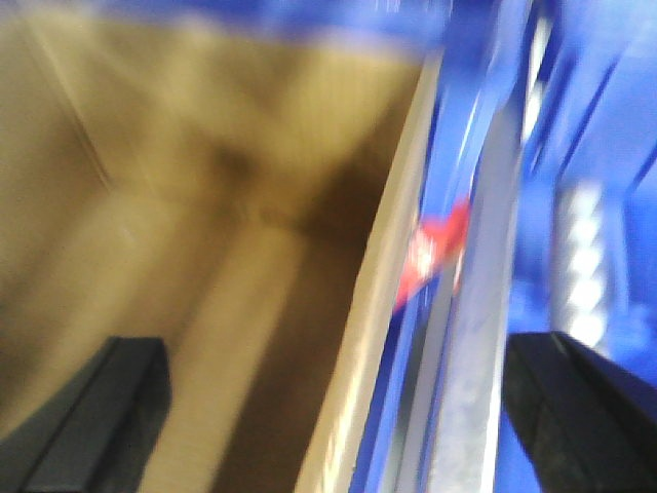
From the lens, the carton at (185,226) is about 451 millimetres away.
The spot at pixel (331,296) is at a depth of 412 millimetres.
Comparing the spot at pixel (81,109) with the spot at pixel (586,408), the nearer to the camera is the spot at pixel (586,408).
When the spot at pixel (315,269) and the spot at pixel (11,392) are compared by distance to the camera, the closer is the spot at pixel (11,392).
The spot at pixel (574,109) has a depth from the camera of 407 millimetres.
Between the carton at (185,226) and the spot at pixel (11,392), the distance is 177 millimetres.
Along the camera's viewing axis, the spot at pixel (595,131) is 421 millimetres out.
